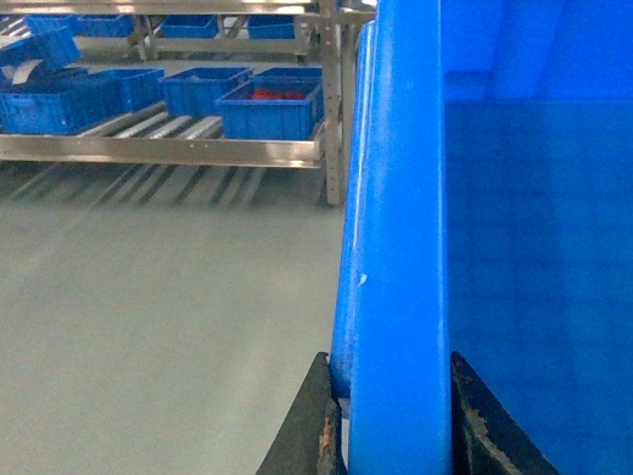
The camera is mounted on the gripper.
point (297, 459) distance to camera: 67 millimetres.
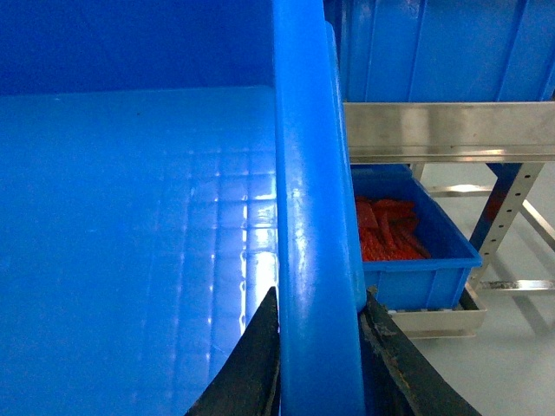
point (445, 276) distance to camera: 856 millimetres.
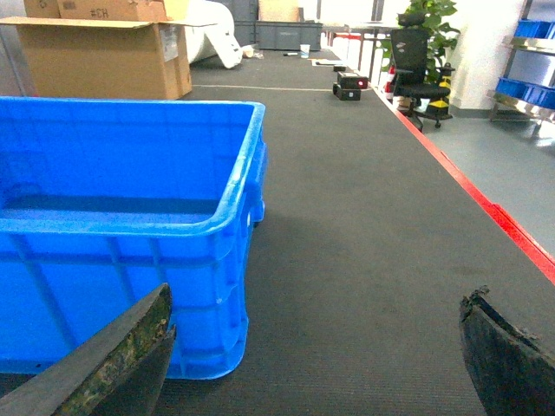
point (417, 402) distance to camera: 296 millimetres.
